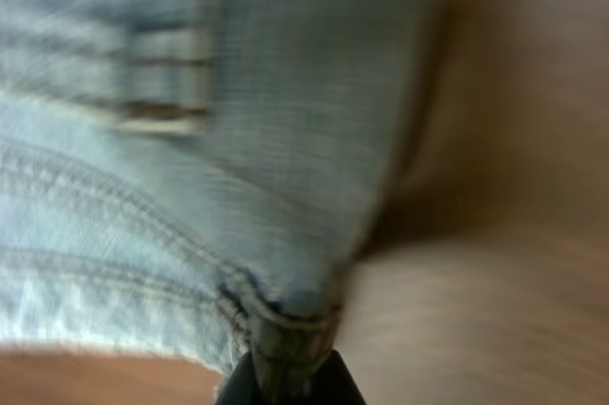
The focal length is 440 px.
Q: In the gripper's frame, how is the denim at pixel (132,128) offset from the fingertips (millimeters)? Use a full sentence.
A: In the end effector's own frame, reaching the denim at pixel (132,128) takes a move of 45 mm left, 42 mm up and 52 mm forward.
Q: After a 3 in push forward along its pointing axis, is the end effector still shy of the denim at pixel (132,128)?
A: nope
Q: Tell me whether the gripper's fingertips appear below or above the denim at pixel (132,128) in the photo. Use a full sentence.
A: In the photo, the gripper's fingertips are below the denim at pixel (132,128).
